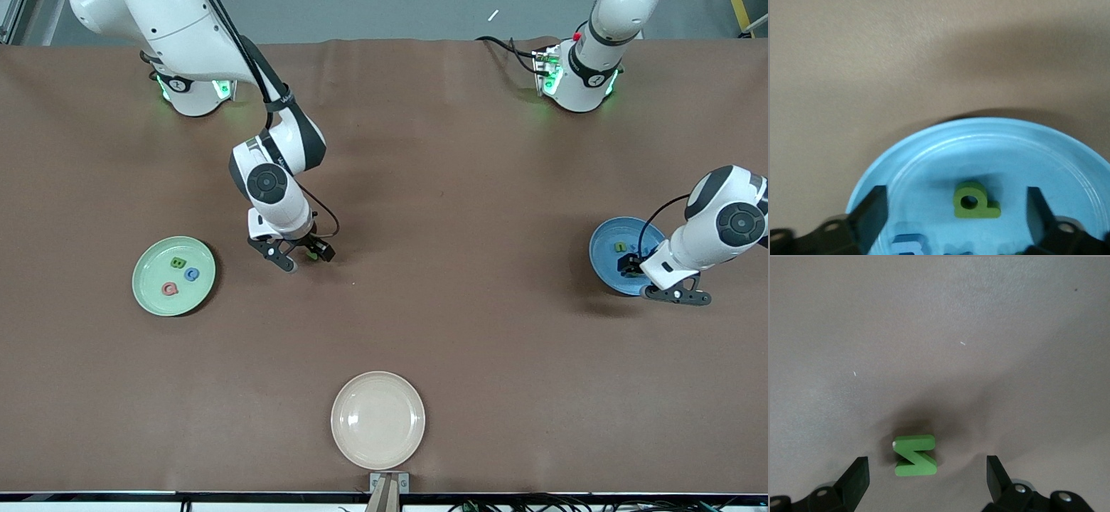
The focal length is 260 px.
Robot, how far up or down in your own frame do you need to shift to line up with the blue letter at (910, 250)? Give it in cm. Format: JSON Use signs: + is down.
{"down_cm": 4.7}
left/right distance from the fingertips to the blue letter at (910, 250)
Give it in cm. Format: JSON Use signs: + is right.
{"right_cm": -3.6}
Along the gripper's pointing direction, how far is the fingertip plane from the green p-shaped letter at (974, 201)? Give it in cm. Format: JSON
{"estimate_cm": 1.5}
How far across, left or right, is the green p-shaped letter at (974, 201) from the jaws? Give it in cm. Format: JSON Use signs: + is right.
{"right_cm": 1.1}
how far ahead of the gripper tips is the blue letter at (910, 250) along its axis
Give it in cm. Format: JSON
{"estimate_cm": 2.0}
